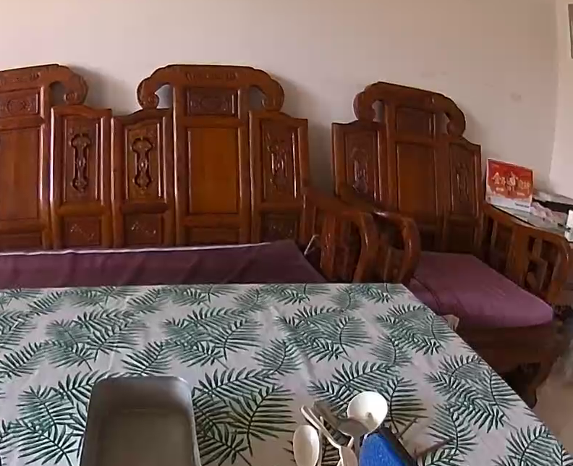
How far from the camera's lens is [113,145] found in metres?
1.458

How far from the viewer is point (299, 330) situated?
2.592 ft

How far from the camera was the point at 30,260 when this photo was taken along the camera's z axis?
1265 mm

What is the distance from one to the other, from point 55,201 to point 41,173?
11.8 cm

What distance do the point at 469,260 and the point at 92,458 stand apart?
5.156 ft

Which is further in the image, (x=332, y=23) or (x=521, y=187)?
(x=521, y=187)

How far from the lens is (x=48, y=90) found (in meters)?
1.374

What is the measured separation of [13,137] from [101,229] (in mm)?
482

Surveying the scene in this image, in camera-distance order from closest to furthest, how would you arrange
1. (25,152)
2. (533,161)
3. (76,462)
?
(76,462), (25,152), (533,161)

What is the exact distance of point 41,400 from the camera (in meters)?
0.502

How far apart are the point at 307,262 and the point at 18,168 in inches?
41.75

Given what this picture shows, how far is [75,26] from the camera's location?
1.381 metres

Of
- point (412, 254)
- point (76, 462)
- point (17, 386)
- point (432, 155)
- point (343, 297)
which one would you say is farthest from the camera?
point (432, 155)

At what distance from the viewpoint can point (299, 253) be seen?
4.924 ft

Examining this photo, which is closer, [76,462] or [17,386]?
[76,462]

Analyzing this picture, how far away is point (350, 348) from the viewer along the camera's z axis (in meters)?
0.744

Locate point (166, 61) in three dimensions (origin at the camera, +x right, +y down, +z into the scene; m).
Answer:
(-0.399, -0.636, 1.502)

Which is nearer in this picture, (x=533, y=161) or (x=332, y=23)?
(x=332, y=23)

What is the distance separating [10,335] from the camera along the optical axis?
2.121 ft

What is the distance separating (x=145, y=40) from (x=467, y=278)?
54.73 inches

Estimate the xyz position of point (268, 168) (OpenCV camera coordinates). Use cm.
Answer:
(-6.1, -23.3, 160.0)

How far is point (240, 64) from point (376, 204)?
2.346 ft

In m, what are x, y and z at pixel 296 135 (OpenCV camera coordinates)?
(0.048, -0.358, 1.621)
